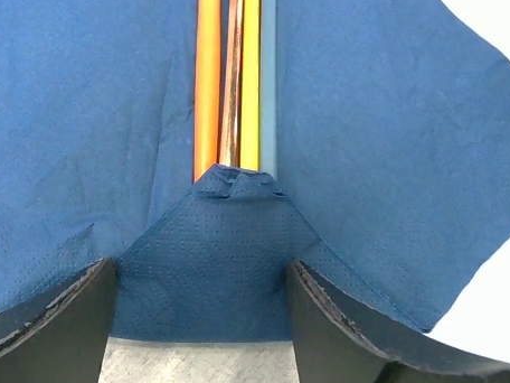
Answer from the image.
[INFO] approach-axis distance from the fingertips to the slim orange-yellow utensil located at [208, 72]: 0.056m
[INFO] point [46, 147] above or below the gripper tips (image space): above
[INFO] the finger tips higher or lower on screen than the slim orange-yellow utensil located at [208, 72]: lower
